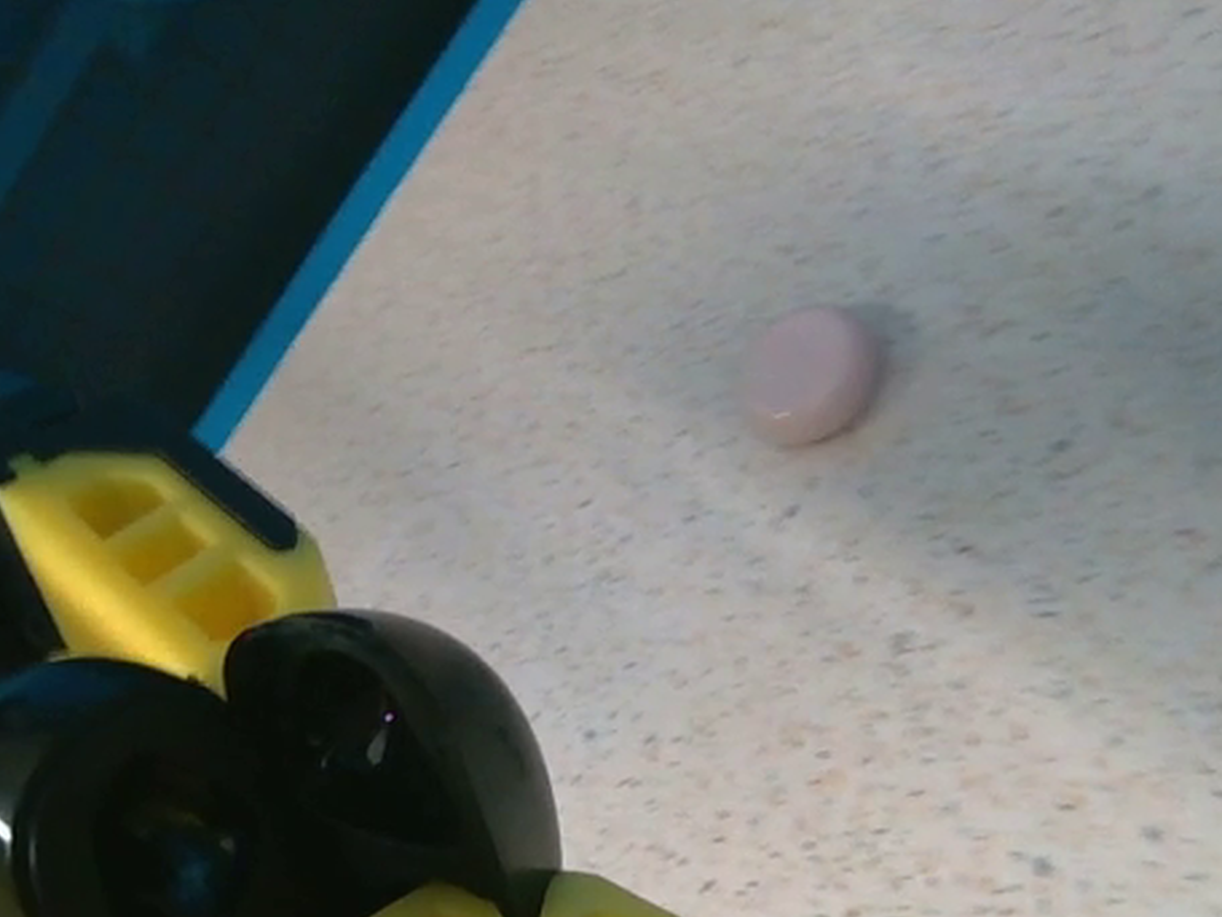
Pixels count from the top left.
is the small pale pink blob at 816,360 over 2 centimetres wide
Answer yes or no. yes
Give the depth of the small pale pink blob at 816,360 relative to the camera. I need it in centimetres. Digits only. 35
